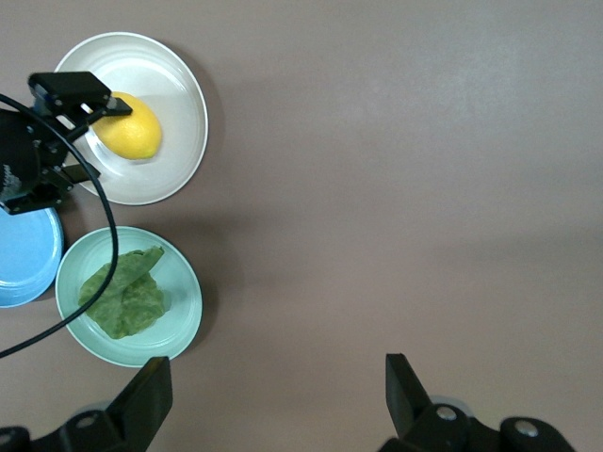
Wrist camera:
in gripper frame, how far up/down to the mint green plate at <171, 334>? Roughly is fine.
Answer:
down 126mm
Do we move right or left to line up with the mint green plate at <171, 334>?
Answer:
left
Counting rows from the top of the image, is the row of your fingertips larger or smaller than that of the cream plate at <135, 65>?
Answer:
larger
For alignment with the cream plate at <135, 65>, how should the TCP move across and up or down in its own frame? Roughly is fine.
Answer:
left 187mm and up 220mm
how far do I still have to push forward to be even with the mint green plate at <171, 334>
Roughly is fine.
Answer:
324mm
